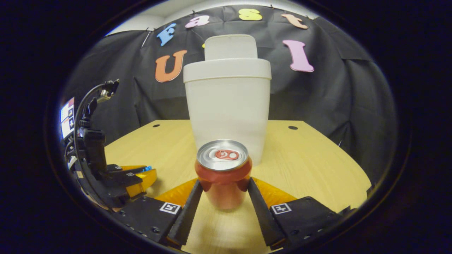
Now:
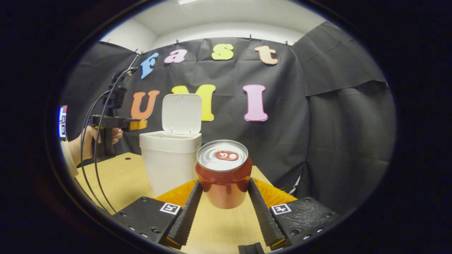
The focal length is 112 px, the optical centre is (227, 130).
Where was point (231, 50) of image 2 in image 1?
[258, 13]
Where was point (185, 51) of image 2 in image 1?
[207, 16]
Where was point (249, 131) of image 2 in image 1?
[298, 80]
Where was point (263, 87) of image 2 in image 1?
[302, 43]
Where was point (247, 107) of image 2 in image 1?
[291, 58]
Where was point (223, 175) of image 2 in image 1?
moved
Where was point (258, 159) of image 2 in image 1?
[307, 112]
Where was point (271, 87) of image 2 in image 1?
[309, 45]
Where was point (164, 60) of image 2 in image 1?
[185, 26]
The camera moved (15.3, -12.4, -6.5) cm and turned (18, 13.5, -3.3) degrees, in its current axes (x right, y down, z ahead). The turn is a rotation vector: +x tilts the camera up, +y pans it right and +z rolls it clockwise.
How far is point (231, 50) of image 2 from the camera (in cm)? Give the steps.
Match in image 1: (258, 13)
Lens distortion: too large to triangulate
Estimated depth ≈ 76.3 cm
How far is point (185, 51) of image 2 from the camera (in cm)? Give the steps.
Match in image 1: (207, 16)
Lens distortion: too large to triangulate
Estimated depth ≈ 77.7 cm
